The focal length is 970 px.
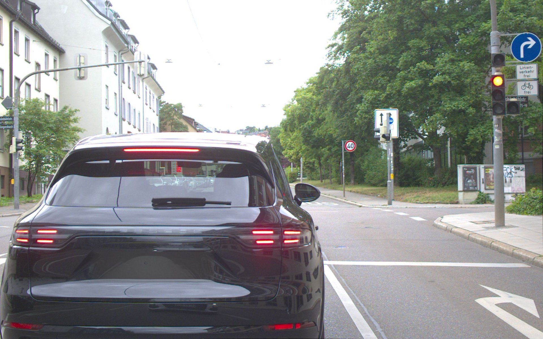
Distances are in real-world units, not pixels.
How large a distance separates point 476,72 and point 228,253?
3618cm

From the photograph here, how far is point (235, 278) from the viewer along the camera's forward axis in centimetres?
527

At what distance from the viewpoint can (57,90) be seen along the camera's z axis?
64.7 meters

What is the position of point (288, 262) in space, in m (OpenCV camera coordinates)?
(0.10, 0.53, 5.40)

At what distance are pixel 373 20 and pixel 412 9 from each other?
34.3 feet

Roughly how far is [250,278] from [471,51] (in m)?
38.9

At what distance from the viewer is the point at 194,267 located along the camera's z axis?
5349 millimetres

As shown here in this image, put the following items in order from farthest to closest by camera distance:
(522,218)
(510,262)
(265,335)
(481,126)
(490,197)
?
(481,126) → (490,197) → (522,218) → (510,262) → (265,335)

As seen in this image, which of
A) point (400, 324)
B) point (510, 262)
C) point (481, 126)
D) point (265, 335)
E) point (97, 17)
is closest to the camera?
point (265, 335)

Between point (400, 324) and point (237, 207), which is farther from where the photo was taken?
point (400, 324)

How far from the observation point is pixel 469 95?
4394cm

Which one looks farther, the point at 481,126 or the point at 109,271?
the point at 481,126

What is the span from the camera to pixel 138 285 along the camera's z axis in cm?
529

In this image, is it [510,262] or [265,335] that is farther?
[510,262]

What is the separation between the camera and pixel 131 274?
17.3 feet

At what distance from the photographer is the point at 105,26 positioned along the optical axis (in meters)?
68.7

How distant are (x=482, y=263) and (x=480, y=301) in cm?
402

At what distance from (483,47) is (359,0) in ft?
24.0

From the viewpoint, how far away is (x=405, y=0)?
4923cm

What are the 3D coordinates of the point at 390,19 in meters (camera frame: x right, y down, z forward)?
(5.62, -6.78, 44.89)

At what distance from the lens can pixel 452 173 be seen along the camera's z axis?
51.5 meters

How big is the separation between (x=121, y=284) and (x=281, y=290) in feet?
2.90

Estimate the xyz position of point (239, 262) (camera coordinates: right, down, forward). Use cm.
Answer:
(-17, 52, 529)
